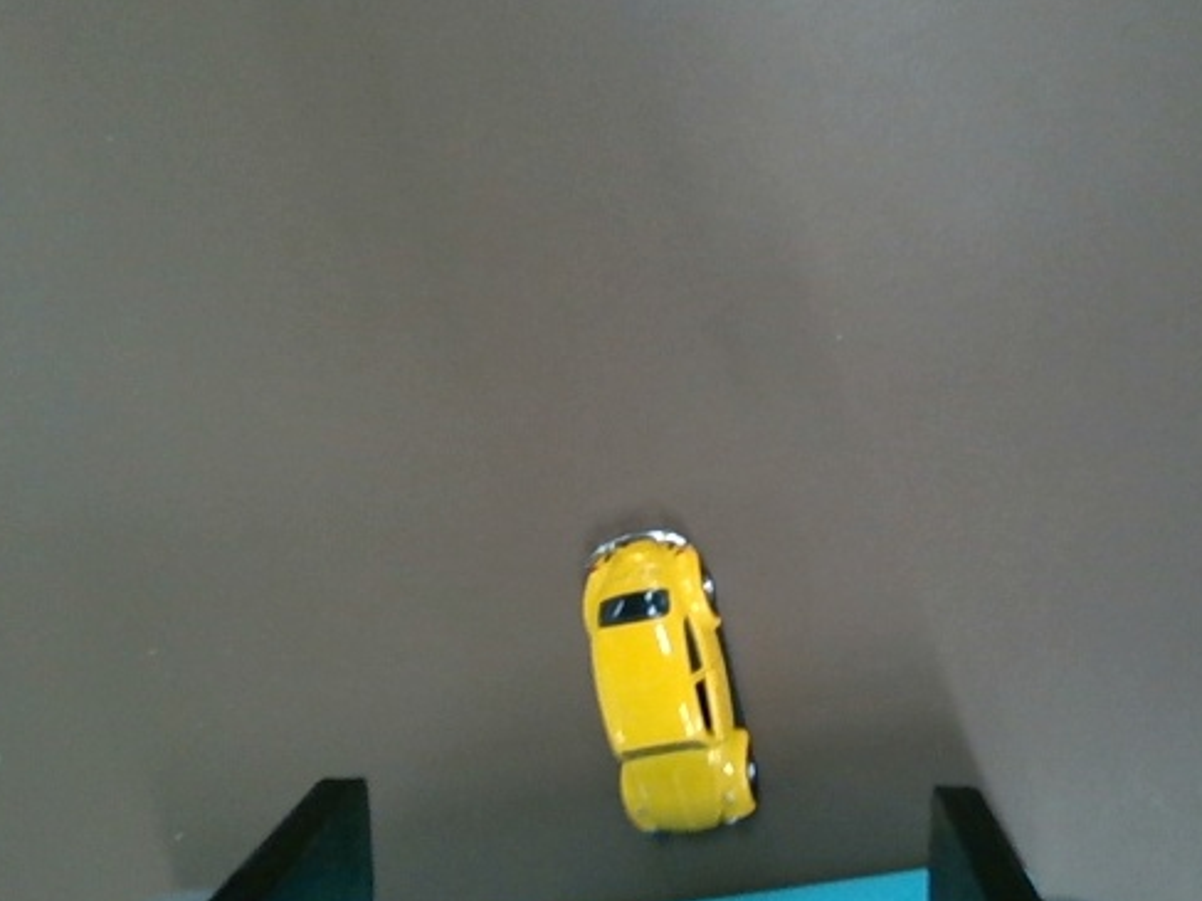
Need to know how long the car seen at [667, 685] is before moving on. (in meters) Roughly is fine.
Around 0.11 m, longest side.

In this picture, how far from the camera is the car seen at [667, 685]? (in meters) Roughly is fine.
Estimated at 0.32 m.

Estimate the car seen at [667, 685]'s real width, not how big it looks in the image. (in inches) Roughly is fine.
Something like 2 in.

